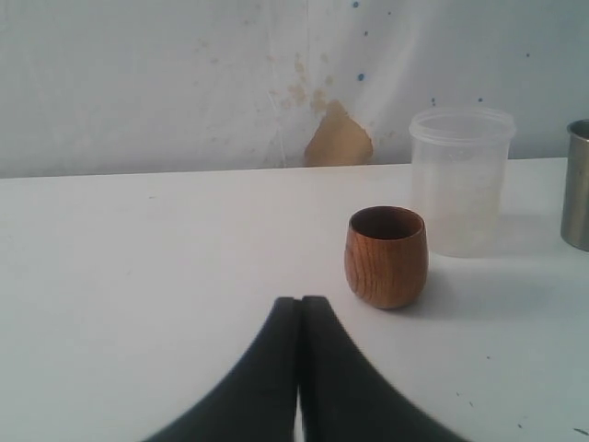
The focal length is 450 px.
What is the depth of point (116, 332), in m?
0.41
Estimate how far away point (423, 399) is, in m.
0.32
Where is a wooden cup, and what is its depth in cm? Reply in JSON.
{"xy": [386, 256], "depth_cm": 38.2}
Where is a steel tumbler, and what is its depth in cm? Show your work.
Location: (577, 184)
Endpoints: (574, 122), (574, 247)
Size in pixels = 247 - 122 = 125 px
Real size: about 13.2 cm
Depth = focal length * real size / size in pixels = 450 * 13.2 / 125 = 47.5 cm
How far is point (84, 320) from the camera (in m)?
0.43
